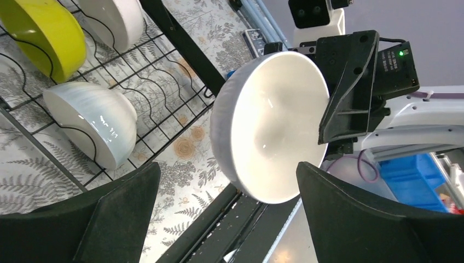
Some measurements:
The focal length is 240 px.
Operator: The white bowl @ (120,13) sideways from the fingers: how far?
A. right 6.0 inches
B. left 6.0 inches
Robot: B.
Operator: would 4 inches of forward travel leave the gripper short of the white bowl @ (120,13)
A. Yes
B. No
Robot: A.
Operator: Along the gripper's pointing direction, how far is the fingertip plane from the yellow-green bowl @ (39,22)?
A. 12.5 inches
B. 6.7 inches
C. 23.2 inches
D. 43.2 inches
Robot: B.
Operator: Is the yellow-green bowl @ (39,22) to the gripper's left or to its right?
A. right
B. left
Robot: B.
